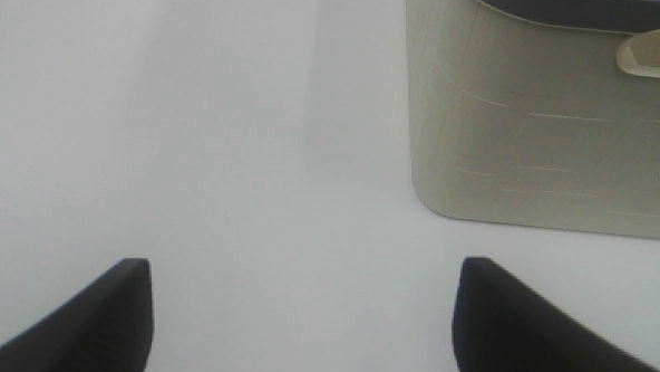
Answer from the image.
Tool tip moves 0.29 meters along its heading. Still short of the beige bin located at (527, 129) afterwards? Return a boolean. False
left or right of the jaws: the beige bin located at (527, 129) Right
